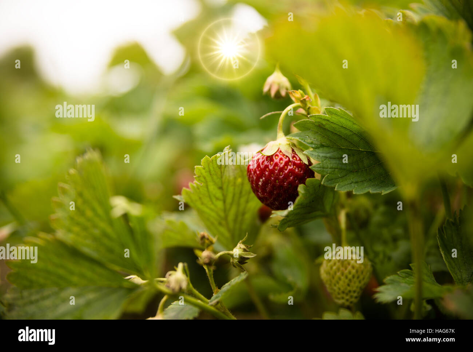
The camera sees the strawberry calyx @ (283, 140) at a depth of 165 mm.
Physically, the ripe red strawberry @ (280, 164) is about 45 mm in length.
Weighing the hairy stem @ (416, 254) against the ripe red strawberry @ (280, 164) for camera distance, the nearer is the hairy stem.
